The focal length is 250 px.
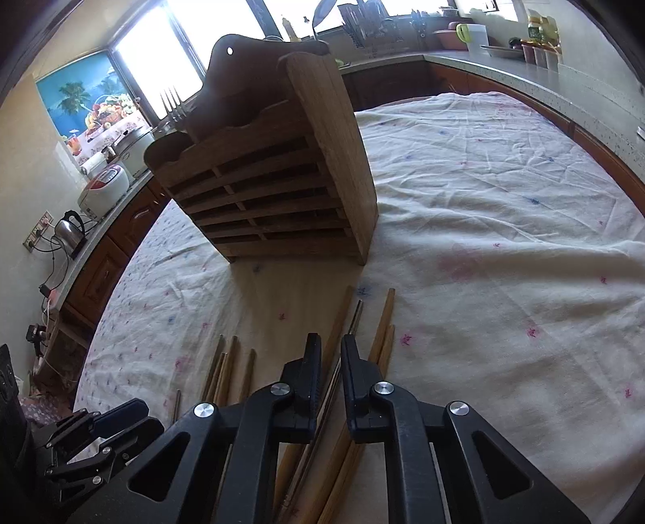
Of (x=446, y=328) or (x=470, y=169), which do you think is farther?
(x=470, y=169)

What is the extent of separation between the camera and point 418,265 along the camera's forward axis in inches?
6.06

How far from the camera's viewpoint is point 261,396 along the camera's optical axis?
75 millimetres

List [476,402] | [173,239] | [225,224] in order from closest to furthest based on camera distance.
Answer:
[476,402] < [225,224] < [173,239]

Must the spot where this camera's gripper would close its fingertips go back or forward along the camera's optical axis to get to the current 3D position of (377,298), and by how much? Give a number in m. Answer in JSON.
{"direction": "forward", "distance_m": 0.022}

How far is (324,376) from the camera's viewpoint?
13.1cm

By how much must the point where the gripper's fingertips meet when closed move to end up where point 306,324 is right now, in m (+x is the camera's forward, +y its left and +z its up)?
(0.028, 0.015, 0.006)

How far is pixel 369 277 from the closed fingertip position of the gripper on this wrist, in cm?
5.6

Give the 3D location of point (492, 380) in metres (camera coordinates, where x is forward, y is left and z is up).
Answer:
(0.096, -0.082, -0.052)

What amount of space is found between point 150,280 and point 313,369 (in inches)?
12.13

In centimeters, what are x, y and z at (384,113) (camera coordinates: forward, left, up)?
(34.0, -9.4, 27.0)

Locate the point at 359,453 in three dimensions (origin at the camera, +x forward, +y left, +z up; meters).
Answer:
(0.098, -0.015, -0.086)

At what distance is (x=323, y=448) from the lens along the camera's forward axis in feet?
0.35

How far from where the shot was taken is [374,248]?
17.6 cm

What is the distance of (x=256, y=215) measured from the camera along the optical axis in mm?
162

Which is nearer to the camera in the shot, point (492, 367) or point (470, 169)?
point (492, 367)

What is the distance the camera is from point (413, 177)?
8.37 inches

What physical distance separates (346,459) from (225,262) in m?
0.20

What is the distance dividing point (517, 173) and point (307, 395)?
0.820 ft

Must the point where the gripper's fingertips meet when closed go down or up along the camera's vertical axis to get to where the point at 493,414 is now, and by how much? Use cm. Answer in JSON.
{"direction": "down", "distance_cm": 3.0}

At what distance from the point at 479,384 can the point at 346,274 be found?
111 mm

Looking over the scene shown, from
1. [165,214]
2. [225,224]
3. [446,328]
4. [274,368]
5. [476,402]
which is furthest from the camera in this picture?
[165,214]

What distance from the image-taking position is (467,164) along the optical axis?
7.87 inches

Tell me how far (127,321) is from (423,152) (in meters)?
0.42

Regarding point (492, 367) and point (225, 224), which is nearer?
point (492, 367)

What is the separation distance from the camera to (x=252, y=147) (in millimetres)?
116

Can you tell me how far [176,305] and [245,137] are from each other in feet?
0.62
